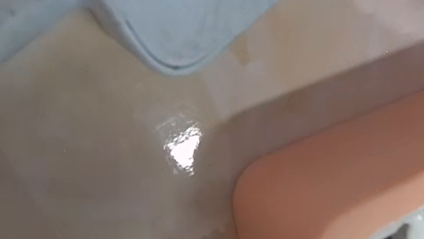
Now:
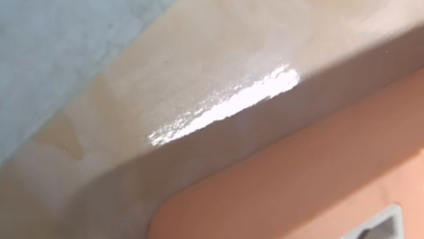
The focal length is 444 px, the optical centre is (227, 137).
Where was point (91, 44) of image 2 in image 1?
out of view
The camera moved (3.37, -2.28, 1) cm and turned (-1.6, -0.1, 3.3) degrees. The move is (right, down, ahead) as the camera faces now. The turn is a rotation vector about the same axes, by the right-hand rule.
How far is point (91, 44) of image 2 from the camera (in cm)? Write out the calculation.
In image 1: out of view, so can't triangulate
Depth ≈ 6.0 cm
